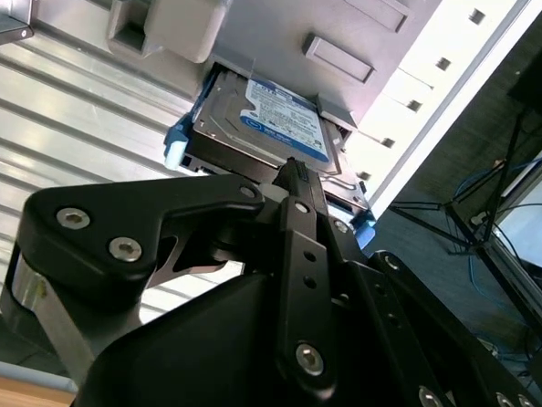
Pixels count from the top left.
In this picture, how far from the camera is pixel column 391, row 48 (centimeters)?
28.6
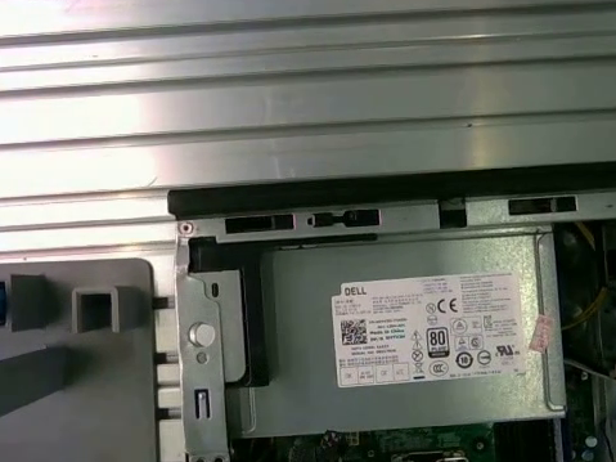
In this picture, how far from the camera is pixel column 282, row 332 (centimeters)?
20.4
